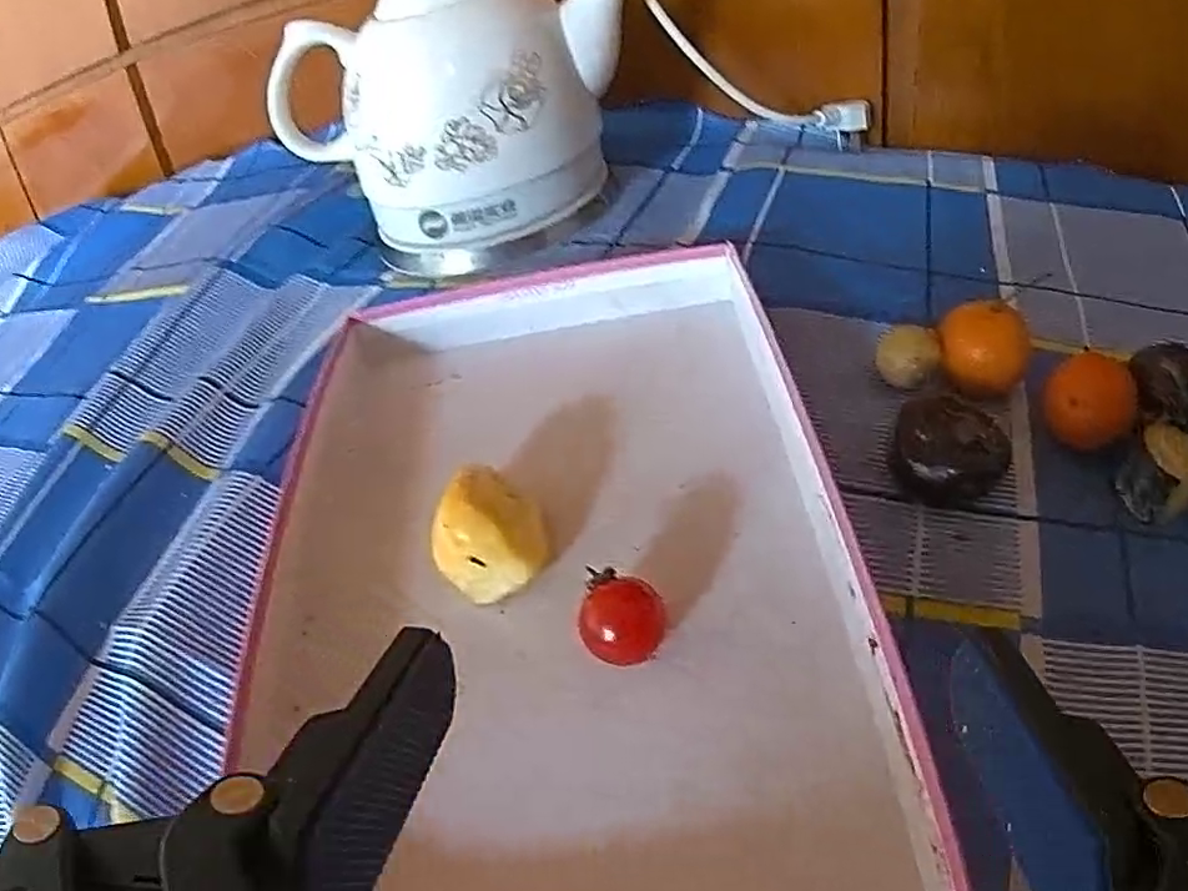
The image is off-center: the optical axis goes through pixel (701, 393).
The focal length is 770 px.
Compute the position of the white ceramic kettle relative to the camera in cm. Axis convention: x right, y up, z backward.
(-11.6, 17.9, -35.2)
